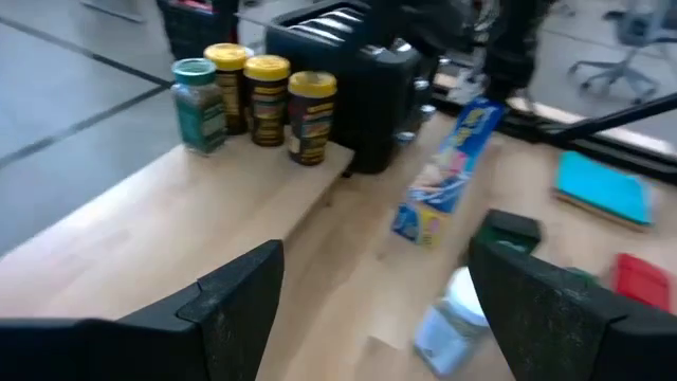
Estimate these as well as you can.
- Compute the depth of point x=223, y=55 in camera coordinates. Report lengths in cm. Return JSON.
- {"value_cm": 40.4}
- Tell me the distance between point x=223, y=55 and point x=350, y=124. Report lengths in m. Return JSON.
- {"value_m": 0.179}
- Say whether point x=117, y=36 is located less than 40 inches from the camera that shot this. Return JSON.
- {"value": false}
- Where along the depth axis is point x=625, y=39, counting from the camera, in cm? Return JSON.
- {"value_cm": 365.5}
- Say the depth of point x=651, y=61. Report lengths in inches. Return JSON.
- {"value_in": 140.6}
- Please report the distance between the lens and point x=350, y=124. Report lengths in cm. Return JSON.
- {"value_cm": 47.0}
